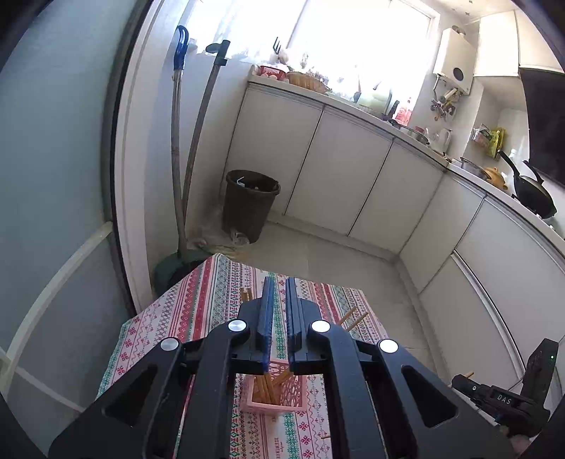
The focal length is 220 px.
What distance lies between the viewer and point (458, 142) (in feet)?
3.813

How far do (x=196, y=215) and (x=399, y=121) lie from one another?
159.6 cm

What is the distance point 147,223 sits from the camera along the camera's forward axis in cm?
51.7

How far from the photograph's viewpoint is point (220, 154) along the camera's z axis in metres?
0.988

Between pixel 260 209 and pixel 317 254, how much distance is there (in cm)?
43.1

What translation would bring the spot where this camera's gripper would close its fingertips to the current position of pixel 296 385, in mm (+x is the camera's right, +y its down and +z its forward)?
(21, 191, 129)

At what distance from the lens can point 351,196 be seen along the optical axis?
3.803 feet

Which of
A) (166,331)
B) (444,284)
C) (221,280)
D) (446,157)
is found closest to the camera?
(166,331)

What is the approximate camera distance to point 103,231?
0.237m

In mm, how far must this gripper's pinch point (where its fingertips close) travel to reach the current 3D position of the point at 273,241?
1032

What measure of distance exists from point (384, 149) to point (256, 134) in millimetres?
681

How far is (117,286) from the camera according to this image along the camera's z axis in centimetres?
30.2

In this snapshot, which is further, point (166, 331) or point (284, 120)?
point (284, 120)

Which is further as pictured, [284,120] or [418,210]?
[418,210]

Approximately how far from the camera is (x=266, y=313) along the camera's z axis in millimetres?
93

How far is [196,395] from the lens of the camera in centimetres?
4.3

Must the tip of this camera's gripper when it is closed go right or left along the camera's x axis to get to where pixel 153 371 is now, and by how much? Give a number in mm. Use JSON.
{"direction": "left", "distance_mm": 43}

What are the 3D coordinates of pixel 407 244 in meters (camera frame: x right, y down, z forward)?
(0.813, 0.094, 1.252)

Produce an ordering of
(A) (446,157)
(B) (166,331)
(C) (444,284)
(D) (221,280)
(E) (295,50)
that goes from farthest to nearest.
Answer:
(E) (295,50), (A) (446,157), (C) (444,284), (D) (221,280), (B) (166,331)

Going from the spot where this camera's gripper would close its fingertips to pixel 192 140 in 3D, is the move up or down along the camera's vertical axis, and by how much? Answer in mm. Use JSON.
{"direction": "up", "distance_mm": 264}

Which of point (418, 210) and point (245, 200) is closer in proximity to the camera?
point (245, 200)

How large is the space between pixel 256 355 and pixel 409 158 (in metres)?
1.254

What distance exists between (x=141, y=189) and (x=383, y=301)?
1.133 meters

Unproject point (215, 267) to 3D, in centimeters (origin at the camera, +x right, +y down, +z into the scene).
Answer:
(-16.7, 9.1, 51.8)

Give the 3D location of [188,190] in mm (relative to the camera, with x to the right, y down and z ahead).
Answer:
(-271, -114, 577)

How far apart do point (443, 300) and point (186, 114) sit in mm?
1278

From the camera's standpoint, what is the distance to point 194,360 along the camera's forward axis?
0.213 ft
